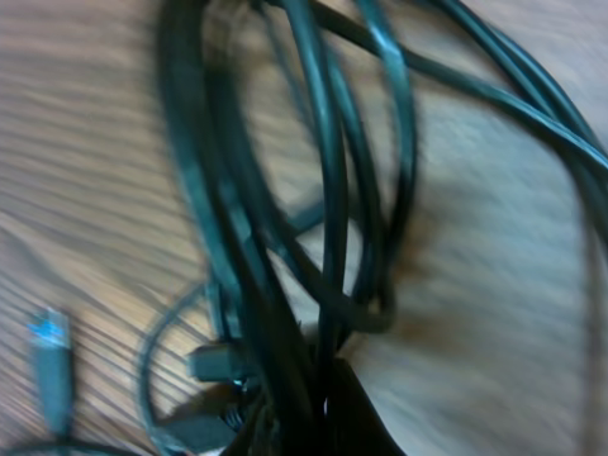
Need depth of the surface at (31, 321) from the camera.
Looks like 16.9 centimeters.
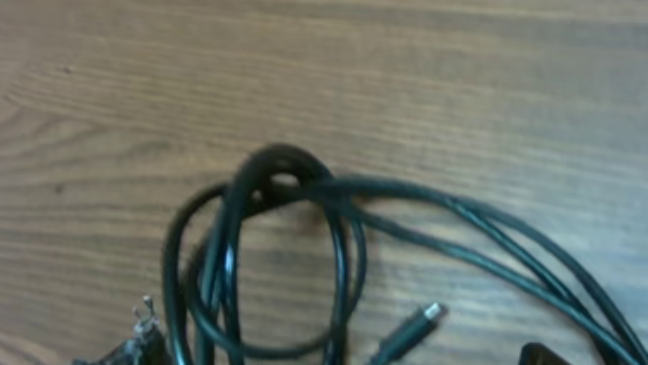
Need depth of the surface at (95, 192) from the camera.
Looks like 30.7 centimeters.
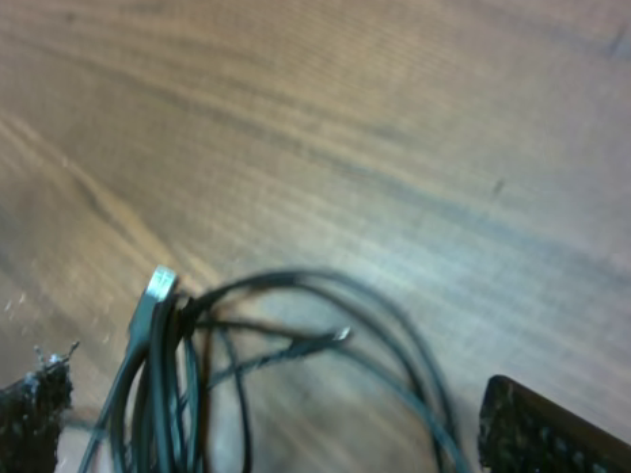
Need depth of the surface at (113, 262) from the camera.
Looks like 24.9 centimeters.
